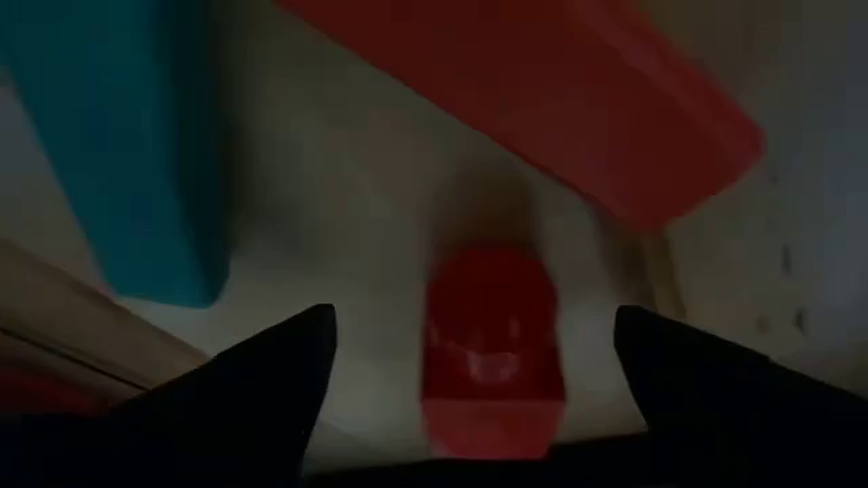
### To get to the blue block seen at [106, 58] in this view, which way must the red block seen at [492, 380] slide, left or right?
left

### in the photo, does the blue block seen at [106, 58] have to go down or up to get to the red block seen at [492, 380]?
down

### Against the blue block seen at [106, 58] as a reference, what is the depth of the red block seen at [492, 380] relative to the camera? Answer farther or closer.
farther

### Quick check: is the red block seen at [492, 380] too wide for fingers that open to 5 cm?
no

